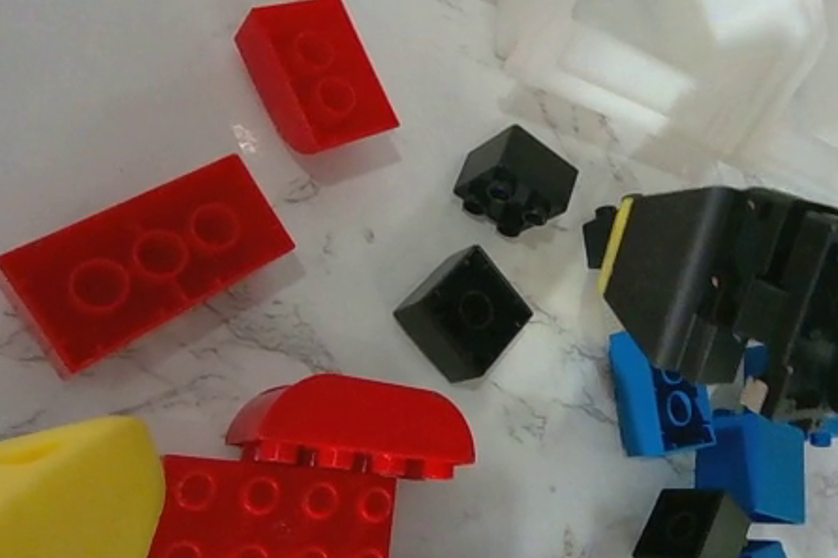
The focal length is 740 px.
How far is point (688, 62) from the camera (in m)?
0.353
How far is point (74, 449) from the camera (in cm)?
7.8
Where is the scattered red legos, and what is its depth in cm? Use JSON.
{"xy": [138, 262], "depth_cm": 18.4}
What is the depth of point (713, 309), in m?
0.220
